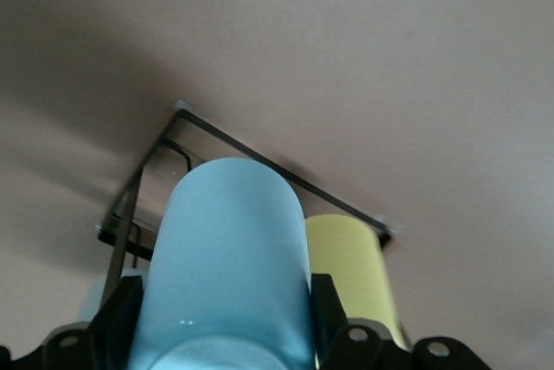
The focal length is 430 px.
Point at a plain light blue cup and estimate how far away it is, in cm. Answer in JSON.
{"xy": [224, 320], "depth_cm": 11.8}
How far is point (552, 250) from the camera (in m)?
0.452
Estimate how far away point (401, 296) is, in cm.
45.0
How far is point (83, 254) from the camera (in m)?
0.370
